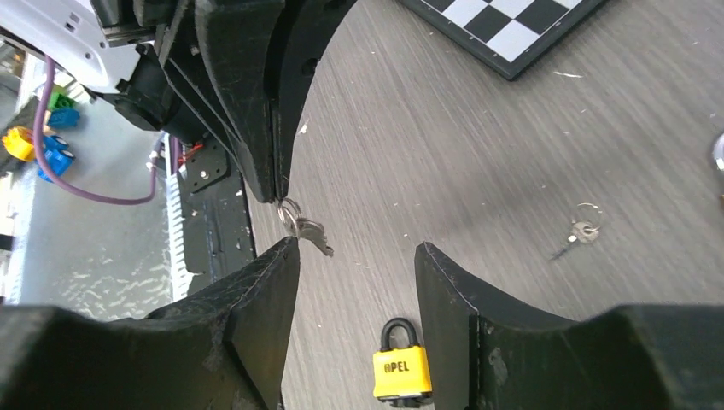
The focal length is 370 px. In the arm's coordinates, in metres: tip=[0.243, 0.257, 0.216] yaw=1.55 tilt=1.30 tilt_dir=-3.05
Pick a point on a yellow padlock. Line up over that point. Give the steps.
Yellow padlock: pixel (403, 388)
Where the gripper would land: (450, 307)
Gap right in the image ≈ -0.037 m
Gap up in the image ≈ -0.063 m
Image right, in the arm's axes = (cos(yaw), sin(yaw)) = (cos(1.55), sin(1.55)) = (0.021, 1.000)
Image up, in the arm's axes = (-sin(yaw), cos(yaw)) = (-1.000, 0.021)
Move = gap right * image right + gap up * image up = -0.037 * (0.021, 1.000) + (-0.063) * (-1.000, 0.021) = (0.062, -0.038) m
Goal = tip + move = (0.243, 0.257) + (0.062, -0.038) = (0.305, 0.219) m
Length of the move = sqrt(0.062^2 + (-0.038)^2) = 0.073 m
Already lined up (within 0.02 m)? 0.073 >= 0.02, so no
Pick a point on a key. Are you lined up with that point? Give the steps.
Key: pixel (584, 234)
Where the gripper would land: (450, 307)
Gap right in the image ≈ 0.114 m
Gap up in the image ≈ 0.051 m
Image right, in the arm's axes = (cos(yaw), sin(yaw)) = (cos(1.55), sin(1.55)) = (0.021, 1.000)
Image up, in the arm's axes = (-sin(yaw), cos(yaw)) = (-1.000, 0.021)
Move = gap right * image right + gap up * image up = 0.114 * (0.021, 1.000) + 0.051 * (-1.000, 0.021) = (-0.049, 0.115) m
Goal = tip + move = (0.243, 0.257) + (-0.049, 0.115) = (0.194, 0.372) m
Length of the move = sqrt((-0.049)^2 + 0.115^2) = 0.125 m
Lined up (within 0.02 m)? 0.125 >= 0.02, so no
